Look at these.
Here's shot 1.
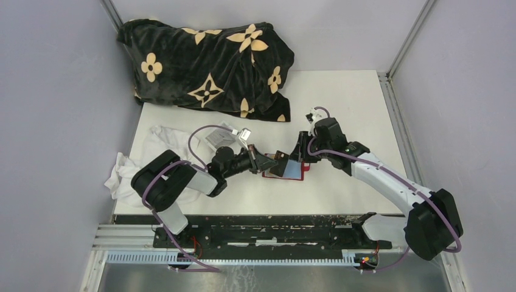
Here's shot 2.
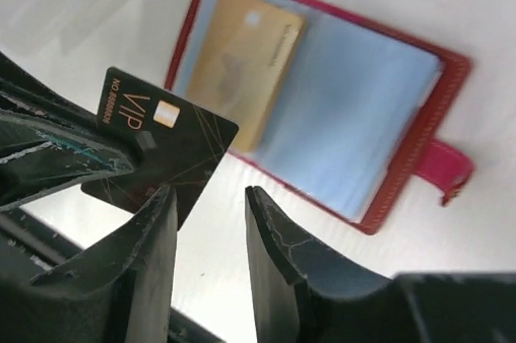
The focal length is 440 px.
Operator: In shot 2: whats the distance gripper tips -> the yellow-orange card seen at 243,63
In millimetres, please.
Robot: 125 mm
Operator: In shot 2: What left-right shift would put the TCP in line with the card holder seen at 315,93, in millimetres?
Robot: 56 mm to the right
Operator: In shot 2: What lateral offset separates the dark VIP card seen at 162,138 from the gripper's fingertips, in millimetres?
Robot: 19 mm to the left
